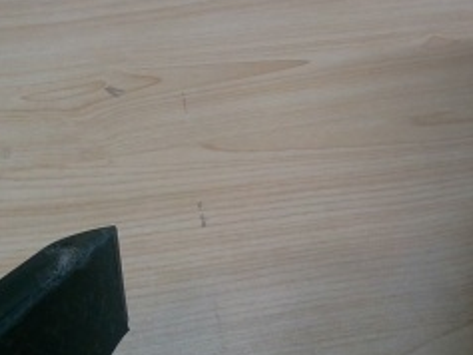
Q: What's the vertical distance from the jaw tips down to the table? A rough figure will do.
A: 3 centimetres
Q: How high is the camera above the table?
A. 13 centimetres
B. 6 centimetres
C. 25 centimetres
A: A
